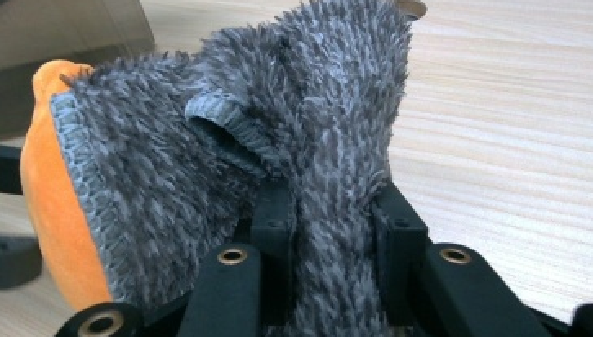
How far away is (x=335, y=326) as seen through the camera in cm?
7.4

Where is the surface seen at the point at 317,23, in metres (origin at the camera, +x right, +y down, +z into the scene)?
(0.006, -0.040, 0.099)

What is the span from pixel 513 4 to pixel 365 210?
34.7 cm

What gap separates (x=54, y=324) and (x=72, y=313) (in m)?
0.010

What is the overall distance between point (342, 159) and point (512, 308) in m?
0.044

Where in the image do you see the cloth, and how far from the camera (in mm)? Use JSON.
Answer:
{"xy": [273, 128], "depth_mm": 94}

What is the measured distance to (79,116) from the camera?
8.8cm

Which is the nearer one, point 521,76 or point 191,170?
point 191,170

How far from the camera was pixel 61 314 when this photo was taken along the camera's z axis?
0.193 metres

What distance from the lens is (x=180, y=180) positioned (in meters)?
0.093

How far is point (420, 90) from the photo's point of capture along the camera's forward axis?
0.271m

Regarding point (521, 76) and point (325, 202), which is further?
point (521, 76)

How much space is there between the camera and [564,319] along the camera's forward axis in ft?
0.529

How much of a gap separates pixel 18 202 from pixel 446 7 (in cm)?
39.7

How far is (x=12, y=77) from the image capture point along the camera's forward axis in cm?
35.8

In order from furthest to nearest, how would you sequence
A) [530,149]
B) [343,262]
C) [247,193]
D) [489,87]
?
[489,87] → [530,149] → [247,193] → [343,262]

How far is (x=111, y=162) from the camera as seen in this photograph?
0.289 feet

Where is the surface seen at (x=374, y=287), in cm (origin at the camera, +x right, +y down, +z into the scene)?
(1.7, 2.6, 7.7)
